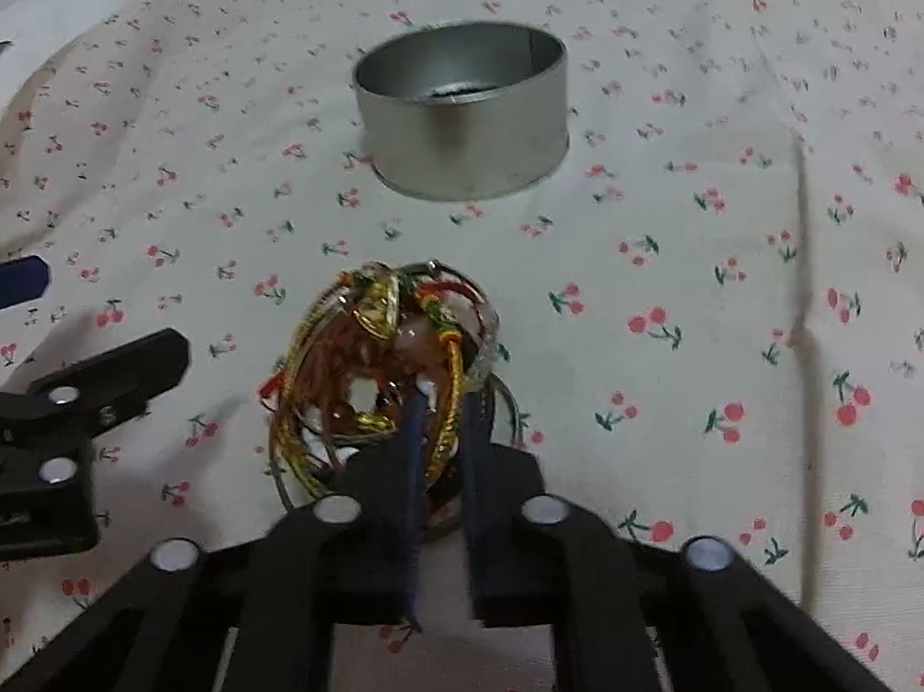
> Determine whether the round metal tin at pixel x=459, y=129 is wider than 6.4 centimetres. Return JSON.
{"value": true}
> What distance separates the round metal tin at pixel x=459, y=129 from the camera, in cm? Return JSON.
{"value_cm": 20.2}
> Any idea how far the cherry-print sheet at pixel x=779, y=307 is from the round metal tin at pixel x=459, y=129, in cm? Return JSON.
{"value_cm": 13.8}
